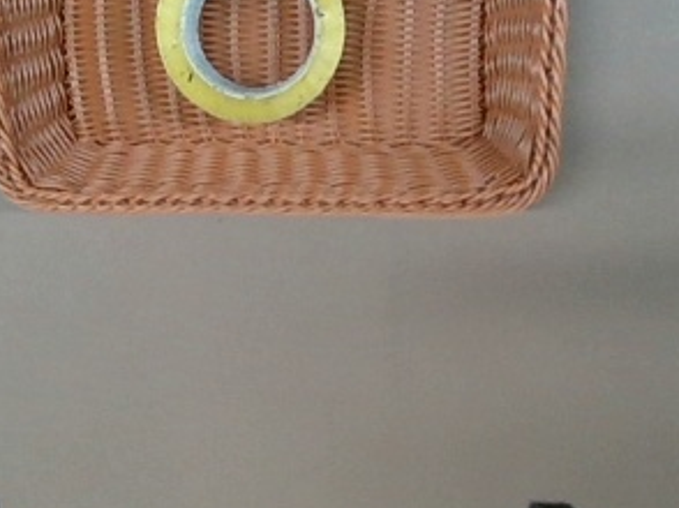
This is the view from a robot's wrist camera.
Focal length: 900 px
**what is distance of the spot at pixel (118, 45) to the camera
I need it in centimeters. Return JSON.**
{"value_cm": 57.4}

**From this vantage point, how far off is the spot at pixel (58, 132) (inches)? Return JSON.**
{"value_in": 22.7}

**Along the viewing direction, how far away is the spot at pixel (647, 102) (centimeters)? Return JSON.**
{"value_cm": 58.9}

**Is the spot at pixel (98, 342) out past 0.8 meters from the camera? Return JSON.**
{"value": false}

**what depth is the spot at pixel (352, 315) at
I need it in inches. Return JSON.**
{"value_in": 24.5}

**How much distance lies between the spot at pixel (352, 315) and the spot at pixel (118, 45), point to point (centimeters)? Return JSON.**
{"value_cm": 23.9}

